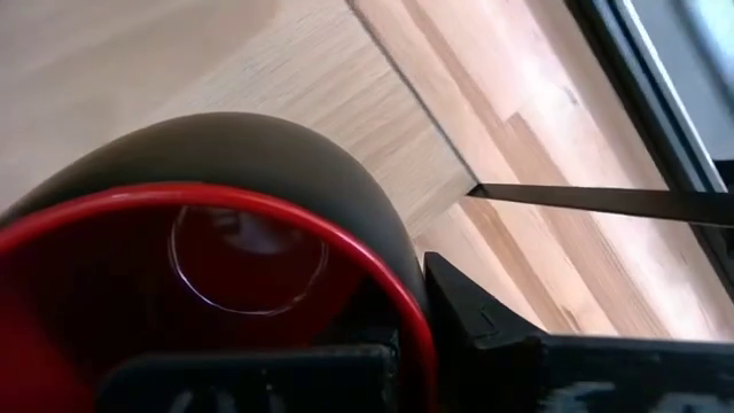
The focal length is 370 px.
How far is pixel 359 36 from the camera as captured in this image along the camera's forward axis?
0.183 meters

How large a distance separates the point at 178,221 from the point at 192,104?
0.070 metres

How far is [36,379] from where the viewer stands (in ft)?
0.302

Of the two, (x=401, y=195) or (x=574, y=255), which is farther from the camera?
(x=574, y=255)

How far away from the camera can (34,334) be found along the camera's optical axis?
3.63 inches

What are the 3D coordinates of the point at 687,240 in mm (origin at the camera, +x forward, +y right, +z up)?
(291, 248, -26)

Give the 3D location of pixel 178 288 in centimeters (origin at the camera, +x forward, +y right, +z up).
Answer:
(12.9, -6.8, -2.8)

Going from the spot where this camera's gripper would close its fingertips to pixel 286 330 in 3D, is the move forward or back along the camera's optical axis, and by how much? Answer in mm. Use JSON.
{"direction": "forward", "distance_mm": 27}

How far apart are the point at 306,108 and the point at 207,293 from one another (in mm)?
96

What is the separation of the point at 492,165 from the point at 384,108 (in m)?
0.100

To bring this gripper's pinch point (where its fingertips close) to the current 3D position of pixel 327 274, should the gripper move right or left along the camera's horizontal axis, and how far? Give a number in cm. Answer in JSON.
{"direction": "left", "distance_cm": 2.8}

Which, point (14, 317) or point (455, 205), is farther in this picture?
point (455, 205)

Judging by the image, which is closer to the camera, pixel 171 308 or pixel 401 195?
pixel 171 308

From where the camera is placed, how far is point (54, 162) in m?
0.161

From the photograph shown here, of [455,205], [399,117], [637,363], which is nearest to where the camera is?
[637,363]

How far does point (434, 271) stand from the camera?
9.0cm

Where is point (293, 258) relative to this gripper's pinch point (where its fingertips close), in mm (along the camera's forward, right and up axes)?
(28, -40, 0)

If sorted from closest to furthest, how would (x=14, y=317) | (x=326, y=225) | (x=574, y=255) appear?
(x=326, y=225), (x=14, y=317), (x=574, y=255)

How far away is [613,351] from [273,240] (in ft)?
0.378

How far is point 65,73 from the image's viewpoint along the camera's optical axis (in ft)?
0.520

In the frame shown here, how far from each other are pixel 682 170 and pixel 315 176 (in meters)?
0.308

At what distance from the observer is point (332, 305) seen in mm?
137

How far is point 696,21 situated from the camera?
274mm

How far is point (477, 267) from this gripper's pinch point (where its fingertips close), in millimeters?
161

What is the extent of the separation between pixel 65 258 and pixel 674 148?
1.135 feet

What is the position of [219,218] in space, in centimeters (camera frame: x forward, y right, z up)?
(12.9, -5.4, -0.4)

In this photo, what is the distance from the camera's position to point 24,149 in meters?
0.158
